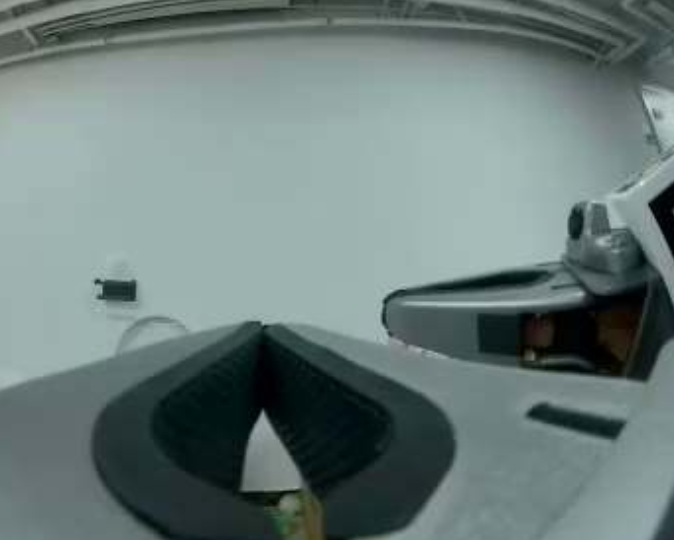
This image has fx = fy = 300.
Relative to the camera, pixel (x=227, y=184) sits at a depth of 4 feet.
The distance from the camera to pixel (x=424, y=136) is 5 feet.
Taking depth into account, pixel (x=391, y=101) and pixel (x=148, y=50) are 5 feet apart.
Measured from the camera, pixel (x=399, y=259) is 5 feet away.
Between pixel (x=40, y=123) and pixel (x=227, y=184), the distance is 4 feet.
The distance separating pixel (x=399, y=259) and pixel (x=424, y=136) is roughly 2 feet.
